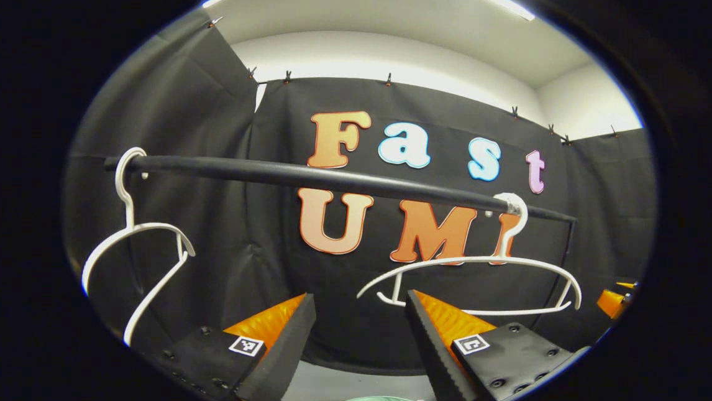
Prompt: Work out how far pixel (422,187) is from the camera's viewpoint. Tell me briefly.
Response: 18.7 centimeters from the camera.

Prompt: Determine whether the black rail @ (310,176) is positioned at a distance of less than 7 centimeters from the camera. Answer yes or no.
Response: no

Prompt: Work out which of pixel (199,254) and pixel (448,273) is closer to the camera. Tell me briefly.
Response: pixel (199,254)

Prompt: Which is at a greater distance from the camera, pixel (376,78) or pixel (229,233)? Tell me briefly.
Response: Probably pixel (376,78).

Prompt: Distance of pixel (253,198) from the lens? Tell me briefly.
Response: Looks like 92.7 centimeters.

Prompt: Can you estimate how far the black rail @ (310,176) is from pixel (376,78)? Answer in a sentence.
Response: The distance is about 111.8 centimeters.

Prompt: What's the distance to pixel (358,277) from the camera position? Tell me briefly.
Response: Maybe 89.8 centimeters.

